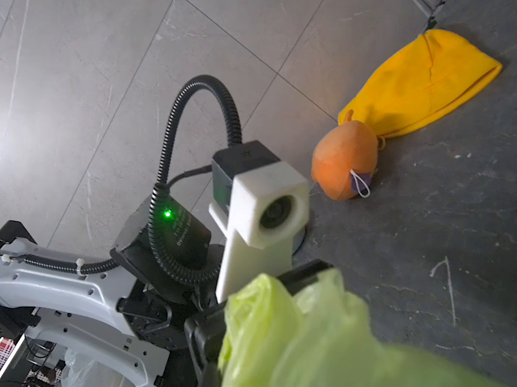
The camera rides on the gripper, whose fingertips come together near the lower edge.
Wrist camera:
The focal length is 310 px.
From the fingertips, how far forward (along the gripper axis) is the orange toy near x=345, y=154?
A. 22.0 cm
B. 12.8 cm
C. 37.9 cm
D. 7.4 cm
C
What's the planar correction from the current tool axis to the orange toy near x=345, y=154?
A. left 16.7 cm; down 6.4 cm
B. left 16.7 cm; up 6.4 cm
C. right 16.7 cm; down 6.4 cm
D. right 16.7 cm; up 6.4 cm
C
